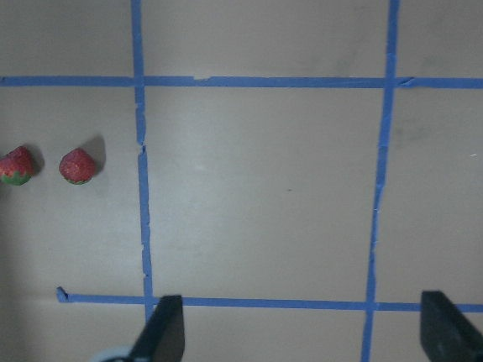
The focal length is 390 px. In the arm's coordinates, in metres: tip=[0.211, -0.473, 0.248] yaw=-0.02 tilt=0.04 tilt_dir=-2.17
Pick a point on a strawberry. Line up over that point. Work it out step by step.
Strawberry: at (77, 165)
Spot straight below the gripper: (289, 185)
Offset right in the image ≈ -0.204 m
Offset up in the image ≈ 0.031 m
Image right, in the arm's axes = (cos(yaw), sin(yaw)) = (cos(-0.02), sin(-0.02)) = (1.000, -0.020)
Image up, in the arm's axes = (-sin(yaw), cos(yaw)) = (0.020, 1.000)
Move = offset right × image right + offset up × image up = -0.204 × (1.000, -0.020) + 0.031 × (0.020, 1.000) = (-0.203, 0.035) m
Goal = tip + move = (0.211, -0.473) + (-0.203, 0.035) = (0.008, -0.438) m
Length of the move = √((-0.203)² + 0.035²) = 0.206 m
Lined up already (within 0.02 m)? 0.206 ≥ 0.02, so no
